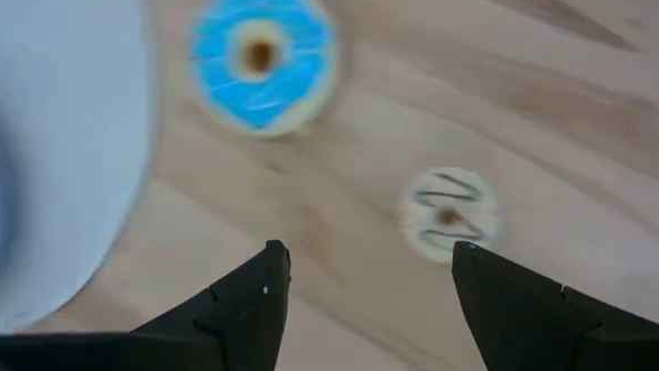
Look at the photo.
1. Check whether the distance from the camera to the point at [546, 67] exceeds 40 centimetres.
no
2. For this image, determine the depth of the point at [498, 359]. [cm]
It's 8.2 centimetres away.
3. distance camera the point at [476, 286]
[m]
I'd say 0.090 metres.
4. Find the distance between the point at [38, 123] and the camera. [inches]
It's roughly 10.2 inches from the lens.
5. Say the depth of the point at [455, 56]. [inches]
I'd say 7.5 inches.
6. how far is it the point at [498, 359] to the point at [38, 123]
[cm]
Close to 31.2 centimetres.
